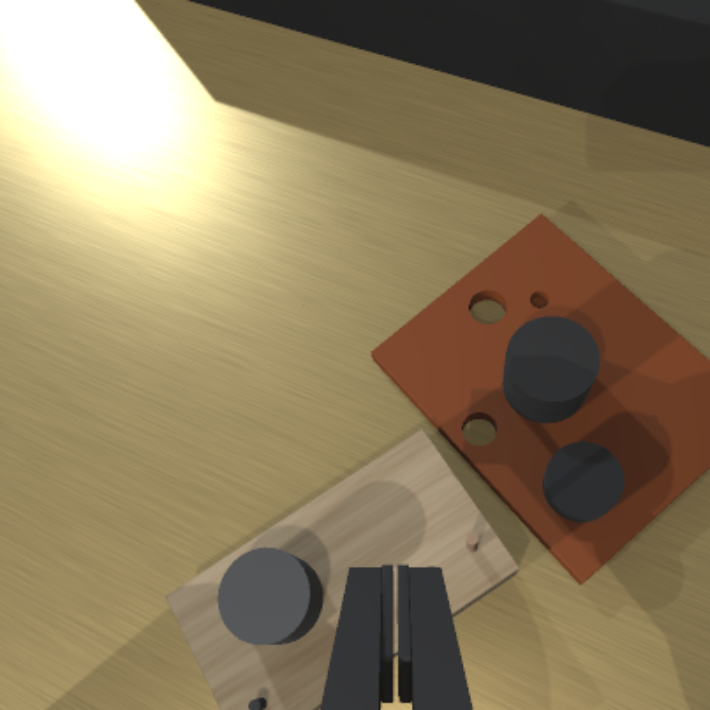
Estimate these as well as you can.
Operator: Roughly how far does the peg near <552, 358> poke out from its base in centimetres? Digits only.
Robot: 3.4
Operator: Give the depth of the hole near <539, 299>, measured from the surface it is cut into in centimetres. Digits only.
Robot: 0.7
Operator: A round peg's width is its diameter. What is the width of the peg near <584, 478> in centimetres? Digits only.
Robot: 3.5
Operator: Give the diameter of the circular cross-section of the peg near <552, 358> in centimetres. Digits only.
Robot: 4.3
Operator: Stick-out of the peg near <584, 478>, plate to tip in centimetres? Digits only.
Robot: 1.6
